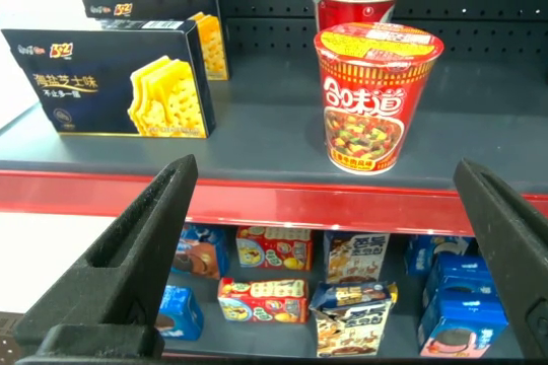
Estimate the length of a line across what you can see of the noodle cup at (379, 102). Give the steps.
Actual size ~ 12.1 cm
Endpoints: (379, 23), (379, 170)
Size in pixels = 170 - 23 = 147 px
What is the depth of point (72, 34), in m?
0.271
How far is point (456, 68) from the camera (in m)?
0.465
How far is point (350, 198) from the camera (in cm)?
28.4
